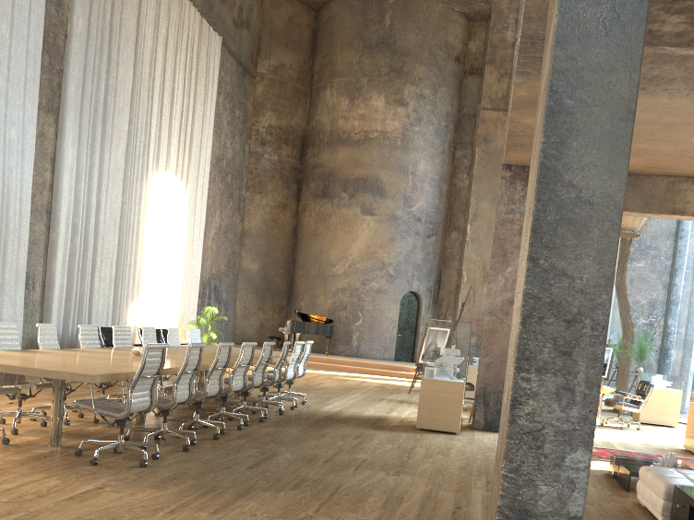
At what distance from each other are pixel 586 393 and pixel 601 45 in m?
1.74

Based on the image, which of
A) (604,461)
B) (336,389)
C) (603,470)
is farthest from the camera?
(336,389)

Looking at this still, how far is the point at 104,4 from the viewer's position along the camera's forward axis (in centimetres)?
1658

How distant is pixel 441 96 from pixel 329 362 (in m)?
9.40

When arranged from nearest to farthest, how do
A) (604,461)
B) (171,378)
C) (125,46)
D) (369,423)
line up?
(604,461) < (369,423) < (171,378) < (125,46)

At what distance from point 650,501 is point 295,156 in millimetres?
22449

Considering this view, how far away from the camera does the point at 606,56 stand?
4256 mm

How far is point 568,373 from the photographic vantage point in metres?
4.13

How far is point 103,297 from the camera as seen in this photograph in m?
17.0

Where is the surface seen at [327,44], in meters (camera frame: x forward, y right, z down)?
(27.40, -0.62, -6.78)

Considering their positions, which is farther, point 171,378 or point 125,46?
point 125,46

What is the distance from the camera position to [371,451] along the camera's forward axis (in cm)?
860

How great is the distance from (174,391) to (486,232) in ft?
41.1

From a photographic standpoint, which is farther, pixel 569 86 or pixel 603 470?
pixel 603 470

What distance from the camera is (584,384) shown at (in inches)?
162

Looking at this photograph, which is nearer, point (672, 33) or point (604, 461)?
point (672, 33)

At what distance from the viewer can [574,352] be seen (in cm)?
414

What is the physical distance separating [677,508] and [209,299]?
63.4 ft

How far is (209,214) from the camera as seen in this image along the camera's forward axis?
23536 millimetres

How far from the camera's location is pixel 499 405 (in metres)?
11.6

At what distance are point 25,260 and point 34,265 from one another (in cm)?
55

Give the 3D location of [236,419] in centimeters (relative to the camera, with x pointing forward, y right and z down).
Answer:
(928, -128, 184)

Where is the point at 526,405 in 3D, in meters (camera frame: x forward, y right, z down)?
(4.15, 0.93, 0.75)
